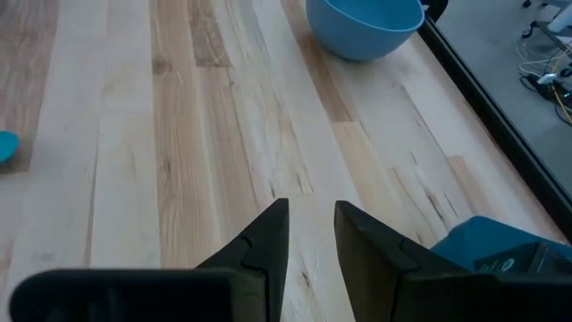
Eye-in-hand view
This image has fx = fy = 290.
Question: Which way should the end effector shift to line up with the blue bowl at 362,28, left or right? Tell me briefly.
Answer: Right, I think.

Question: i need the depth for the blue bowl at 362,28
Use cm. Tell me briefly.
Answer: Looks like 31.2 centimeters.

